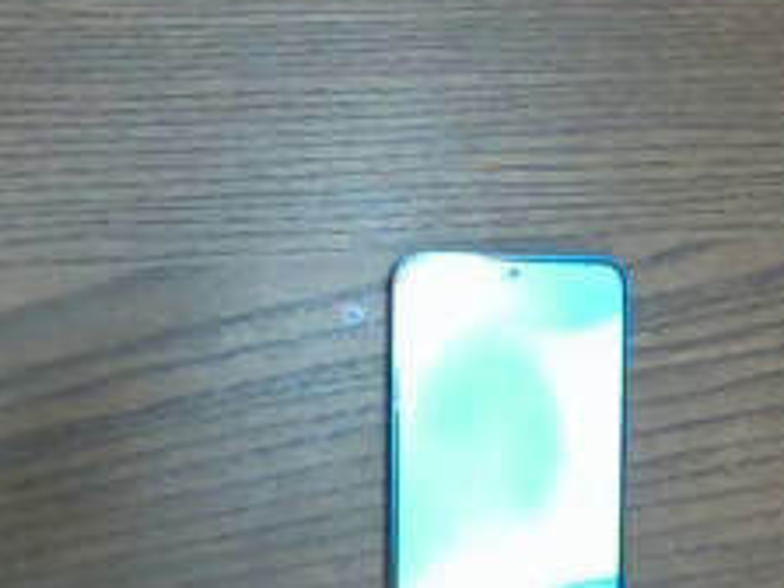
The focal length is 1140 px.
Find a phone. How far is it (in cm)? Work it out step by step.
Location: (509, 337)
Edge pixels: (390, 504), (621, 504)
Span in the image = 621 - 390 = 231 px
Actual span ≈ 7.4 cm
Distance = focal length · actual span / span in the image = 1140 · 7.4 / 231 = 36.5 cm
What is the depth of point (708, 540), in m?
0.38
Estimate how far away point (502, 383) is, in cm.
35.6
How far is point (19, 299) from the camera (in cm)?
34.4
